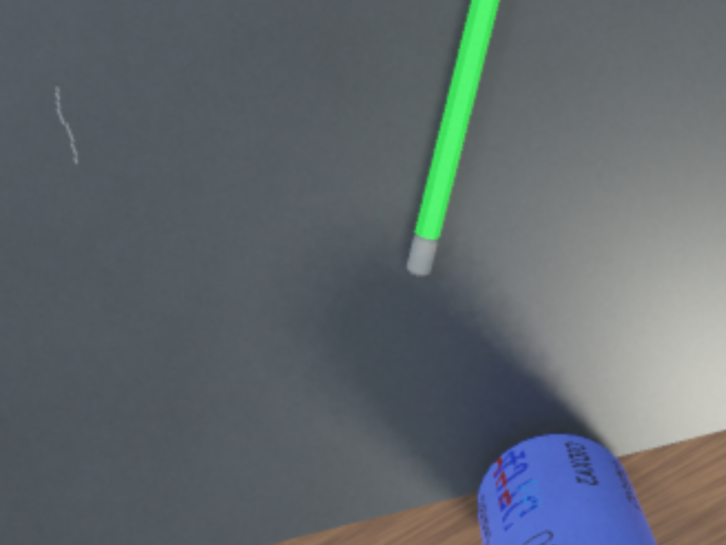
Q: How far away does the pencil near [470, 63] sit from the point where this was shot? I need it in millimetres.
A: 339 mm.
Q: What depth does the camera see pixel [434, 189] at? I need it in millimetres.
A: 351 mm.
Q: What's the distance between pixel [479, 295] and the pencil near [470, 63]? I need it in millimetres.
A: 75 mm.
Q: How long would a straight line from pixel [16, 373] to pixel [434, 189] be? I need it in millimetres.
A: 154 mm.
